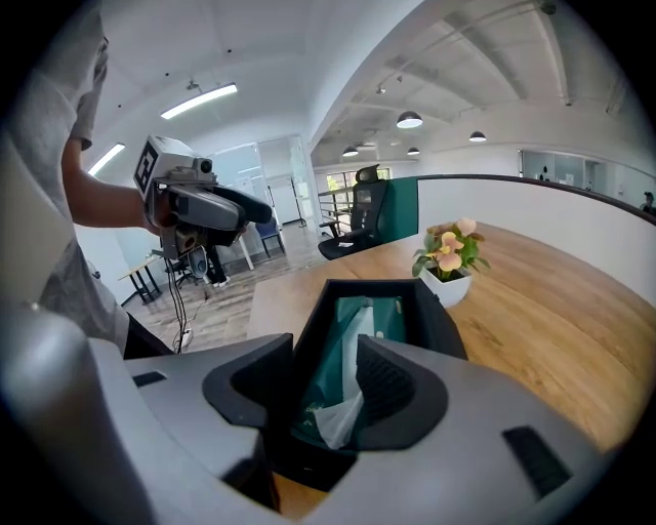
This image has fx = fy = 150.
How far from the camera would you say the spot at (354, 329) is?

Approx. 0.14 m

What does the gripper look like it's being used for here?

reaching into a black bin

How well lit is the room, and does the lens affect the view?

The room is brightly lit, and the wide lens curves the scene and leaves dark corners.

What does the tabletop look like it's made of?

wood

How far is the point at (367, 201) away from the point at (231, 298)?

Approx. 2.05 m

If you measured straight from the point at (211, 220) to the point at (199, 292) with a ruler, what would you get?

Approx. 2.91 m

Q: distance between the point at (257, 127) and the spot at (354, 329)?

Approx. 4.00 m

